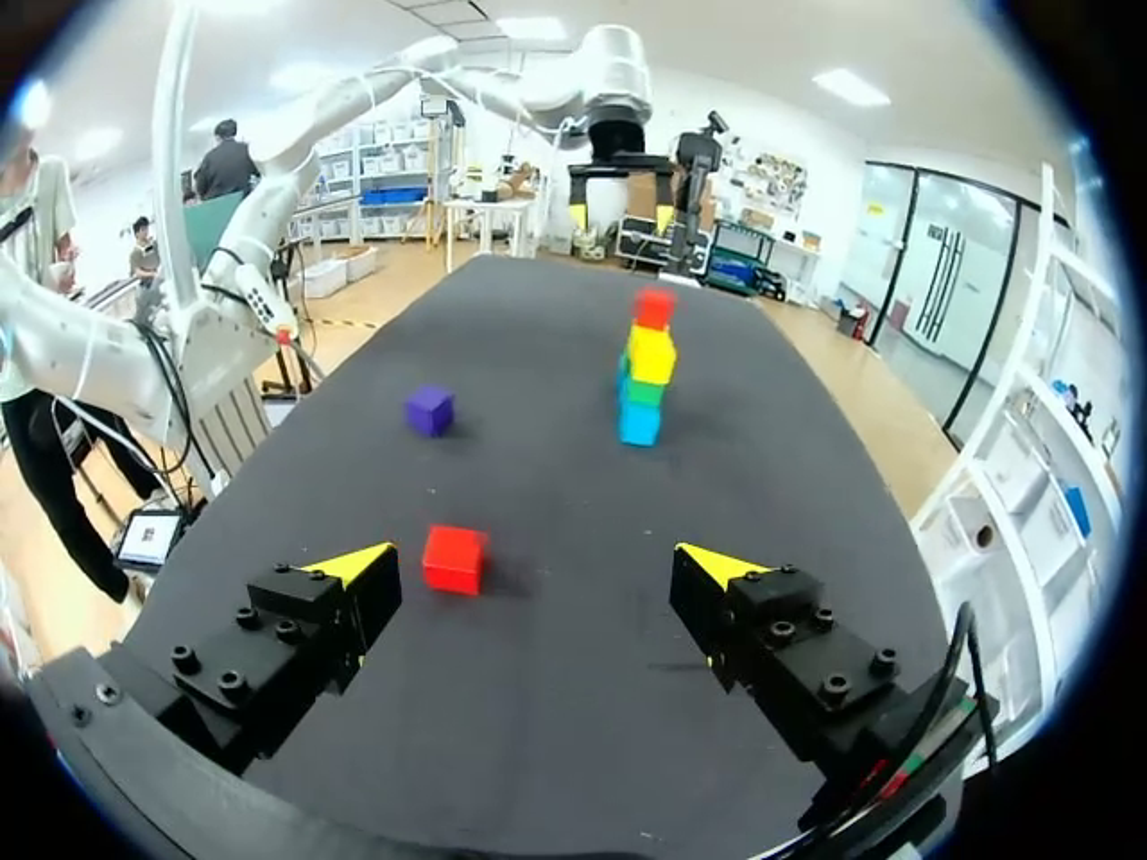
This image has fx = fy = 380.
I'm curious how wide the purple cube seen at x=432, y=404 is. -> 0.041 m
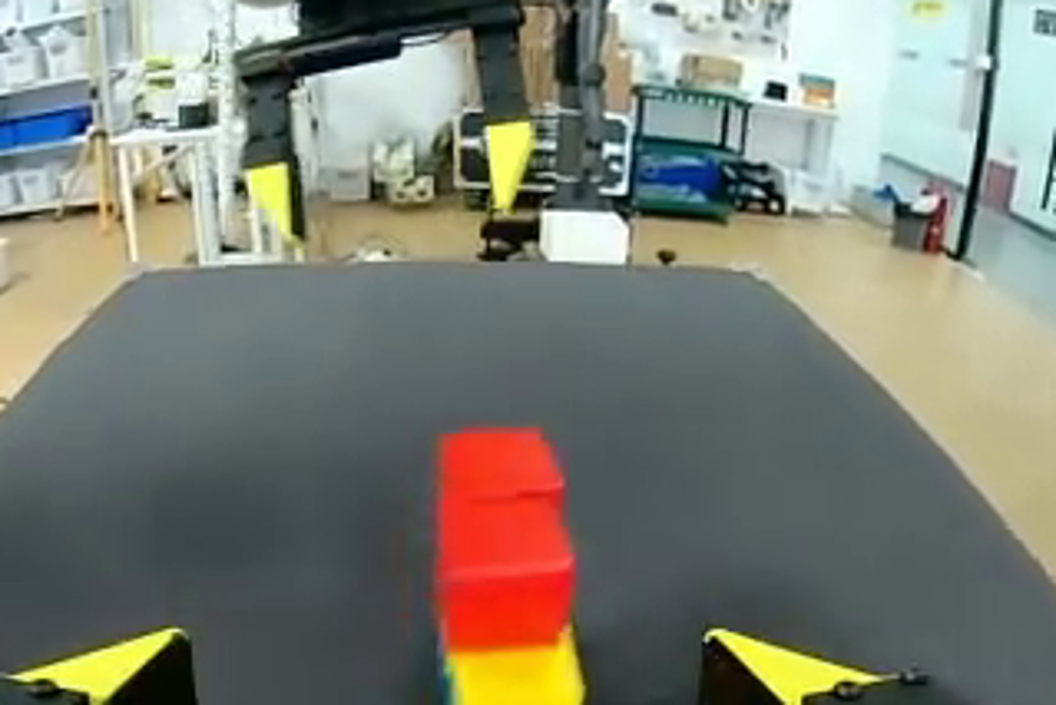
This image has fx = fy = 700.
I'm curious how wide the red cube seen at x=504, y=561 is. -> 0.032 m
